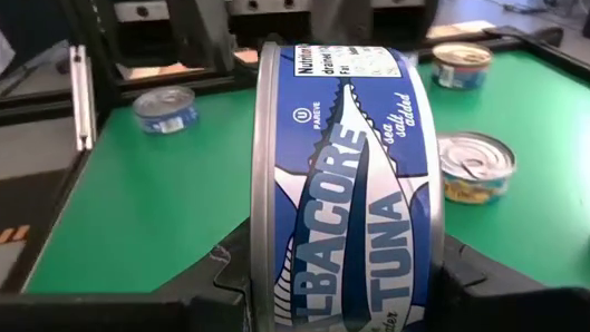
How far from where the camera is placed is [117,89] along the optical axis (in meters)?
0.58

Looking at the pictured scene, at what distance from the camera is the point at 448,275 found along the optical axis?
0.07 metres

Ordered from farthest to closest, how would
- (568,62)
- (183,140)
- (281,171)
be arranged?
(568,62), (183,140), (281,171)

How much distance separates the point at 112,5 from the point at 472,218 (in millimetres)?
329

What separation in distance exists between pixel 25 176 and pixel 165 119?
1.86 m

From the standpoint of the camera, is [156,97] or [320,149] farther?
[156,97]

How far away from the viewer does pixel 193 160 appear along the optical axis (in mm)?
449

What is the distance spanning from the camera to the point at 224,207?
377mm

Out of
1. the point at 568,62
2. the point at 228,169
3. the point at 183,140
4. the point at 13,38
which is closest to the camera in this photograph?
the point at 228,169

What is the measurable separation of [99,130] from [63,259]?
0.25 metres

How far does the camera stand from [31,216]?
5.328ft

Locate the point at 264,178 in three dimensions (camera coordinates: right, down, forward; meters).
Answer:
(-0.005, 0.002, 0.059)

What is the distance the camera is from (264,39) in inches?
8.42

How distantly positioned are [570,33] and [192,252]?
11.593 ft

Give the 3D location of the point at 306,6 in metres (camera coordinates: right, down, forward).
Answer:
(0.006, -0.088, 0.197)

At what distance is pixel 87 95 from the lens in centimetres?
51.3

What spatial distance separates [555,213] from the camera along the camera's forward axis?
332mm

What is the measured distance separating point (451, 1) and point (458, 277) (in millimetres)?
4112

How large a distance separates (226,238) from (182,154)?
40.6 cm

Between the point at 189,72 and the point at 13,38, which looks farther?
the point at 13,38

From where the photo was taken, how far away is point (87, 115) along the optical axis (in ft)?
1.66

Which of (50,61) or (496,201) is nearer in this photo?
(496,201)

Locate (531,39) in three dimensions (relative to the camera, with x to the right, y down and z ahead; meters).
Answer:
(0.421, -0.225, 0.626)
